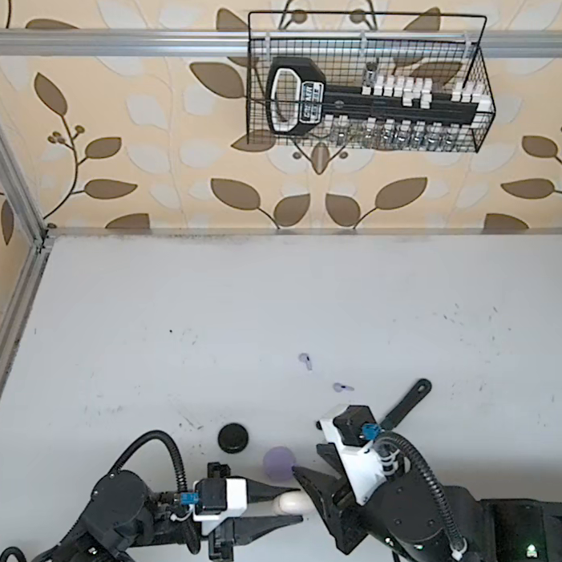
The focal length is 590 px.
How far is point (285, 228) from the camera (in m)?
1.26
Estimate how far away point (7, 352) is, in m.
1.08
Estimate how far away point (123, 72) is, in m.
0.99
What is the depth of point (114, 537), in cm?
59.4
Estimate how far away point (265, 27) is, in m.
0.92
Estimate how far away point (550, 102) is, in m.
1.03
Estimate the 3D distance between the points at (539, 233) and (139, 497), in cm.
99.8
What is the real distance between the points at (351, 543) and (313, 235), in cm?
76.3
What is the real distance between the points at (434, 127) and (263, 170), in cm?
37.4
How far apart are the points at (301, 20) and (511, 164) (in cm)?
49.1
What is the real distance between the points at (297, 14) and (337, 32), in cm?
6.8
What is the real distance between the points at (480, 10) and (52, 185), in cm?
83.9
